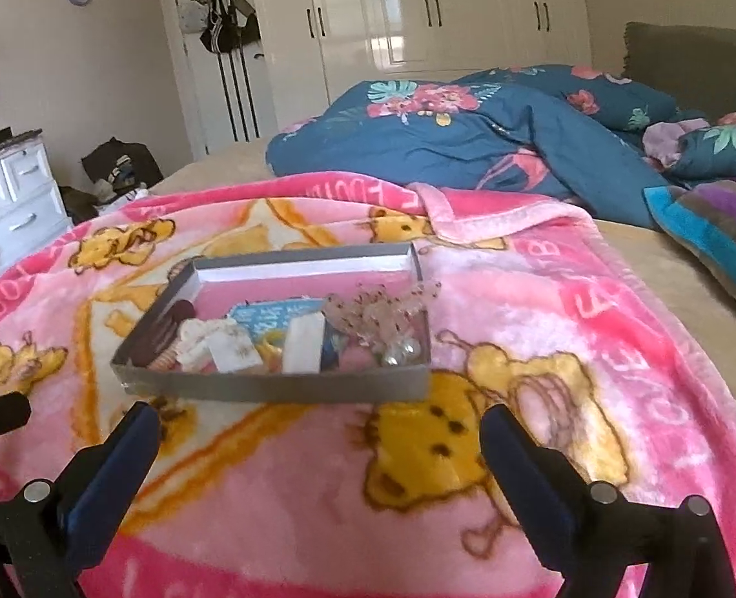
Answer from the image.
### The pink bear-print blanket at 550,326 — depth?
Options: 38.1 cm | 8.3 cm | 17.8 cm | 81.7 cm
38.1 cm

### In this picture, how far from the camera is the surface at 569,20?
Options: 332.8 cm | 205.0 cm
205.0 cm

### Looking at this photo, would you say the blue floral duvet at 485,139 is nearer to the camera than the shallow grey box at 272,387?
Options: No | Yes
No

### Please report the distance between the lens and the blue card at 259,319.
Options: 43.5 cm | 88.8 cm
43.5 cm

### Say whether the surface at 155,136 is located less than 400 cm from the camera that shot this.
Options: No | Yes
Yes

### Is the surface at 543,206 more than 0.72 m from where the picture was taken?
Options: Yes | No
No

